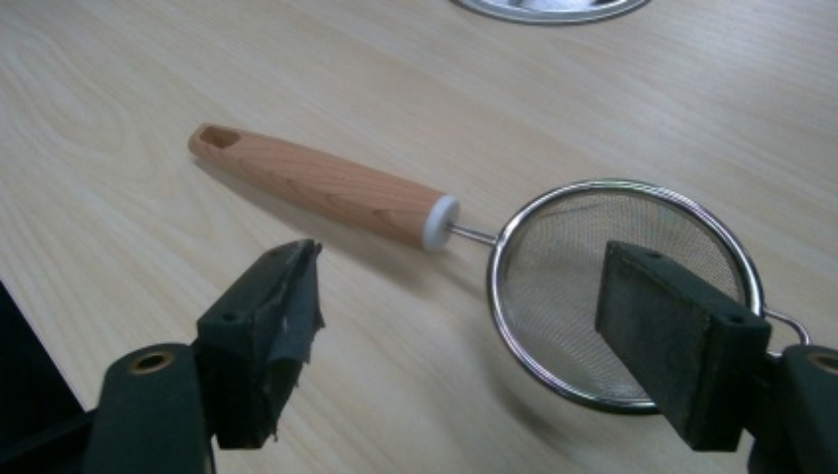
For a 4 centimeters opening, is the wooden handle narrow enough?
yes

